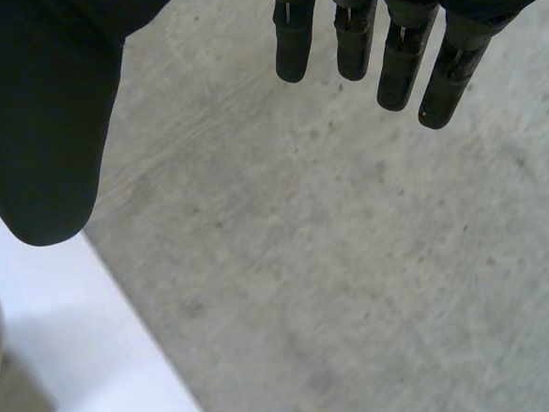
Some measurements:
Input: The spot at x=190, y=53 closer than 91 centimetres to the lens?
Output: yes
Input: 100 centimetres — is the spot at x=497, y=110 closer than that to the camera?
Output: yes
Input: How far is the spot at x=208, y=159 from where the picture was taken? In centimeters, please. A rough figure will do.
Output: around 54 centimetres
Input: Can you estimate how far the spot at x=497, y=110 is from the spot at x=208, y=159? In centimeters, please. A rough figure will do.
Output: around 42 centimetres
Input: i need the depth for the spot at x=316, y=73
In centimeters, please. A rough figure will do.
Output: around 54 centimetres
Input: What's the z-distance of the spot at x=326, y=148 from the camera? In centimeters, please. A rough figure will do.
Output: around 53 centimetres
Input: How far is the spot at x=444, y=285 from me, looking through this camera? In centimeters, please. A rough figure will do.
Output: around 50 centimetres
